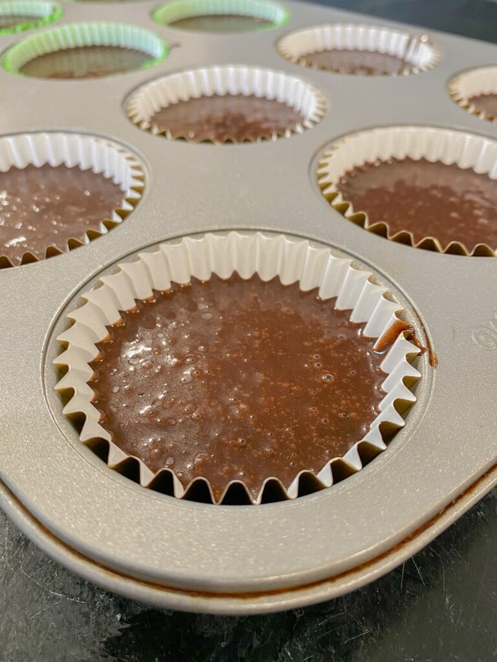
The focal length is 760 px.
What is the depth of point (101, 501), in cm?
11.2
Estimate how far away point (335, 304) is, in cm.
15.3
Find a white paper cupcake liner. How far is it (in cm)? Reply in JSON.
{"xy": [223, 266], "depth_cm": 15.8}
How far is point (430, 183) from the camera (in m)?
0.193
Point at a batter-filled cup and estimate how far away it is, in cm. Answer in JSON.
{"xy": [237, 366], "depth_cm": 14.2}
